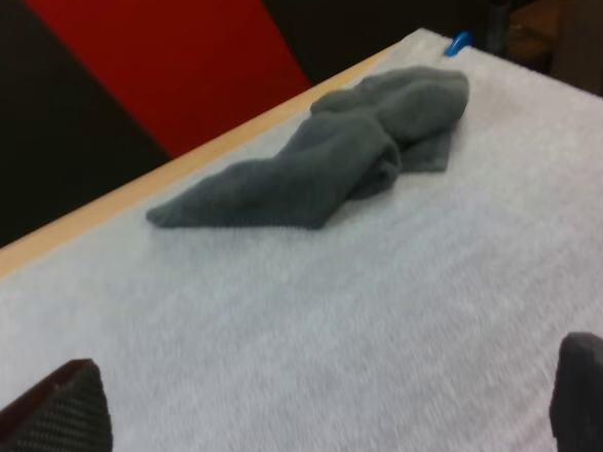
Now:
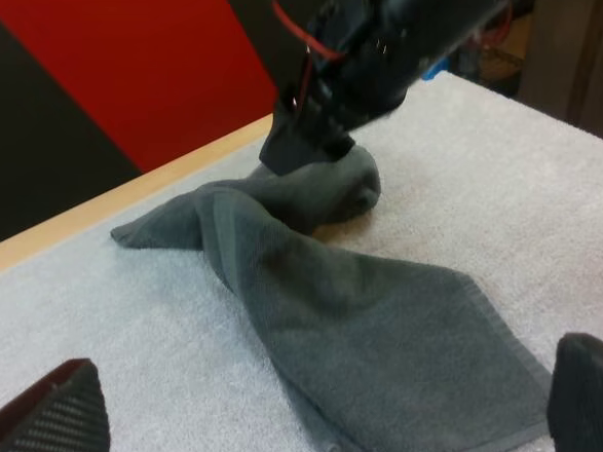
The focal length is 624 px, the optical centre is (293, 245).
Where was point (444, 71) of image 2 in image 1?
[468, 47]
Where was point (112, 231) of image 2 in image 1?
[146, 213]
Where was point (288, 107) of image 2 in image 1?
moved
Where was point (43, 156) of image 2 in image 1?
[80, 146]
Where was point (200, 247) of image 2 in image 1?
[230, 224]
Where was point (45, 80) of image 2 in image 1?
[80, 72]
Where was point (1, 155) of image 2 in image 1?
[41, 146]
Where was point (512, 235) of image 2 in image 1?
[532, 205]
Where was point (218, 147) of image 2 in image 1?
[245, 130]
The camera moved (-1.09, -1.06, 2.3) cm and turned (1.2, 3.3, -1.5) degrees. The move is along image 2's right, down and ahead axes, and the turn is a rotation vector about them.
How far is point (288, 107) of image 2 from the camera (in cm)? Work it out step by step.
Same point in image 1: it moved, so can't triangulate
Estimated depth ≈ 42.0 cm
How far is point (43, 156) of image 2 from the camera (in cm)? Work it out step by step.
Same point in image 1: (80, 146)
Lens distortion: small
Without the rotation = (80, 146) rotated by (-1.2, -3.3, 1.5) degrees = (42, 151)
Parallax in y = 151 - 156 = -5 px, too small to triangulate
Estimated depth ≈ 97.0 cm
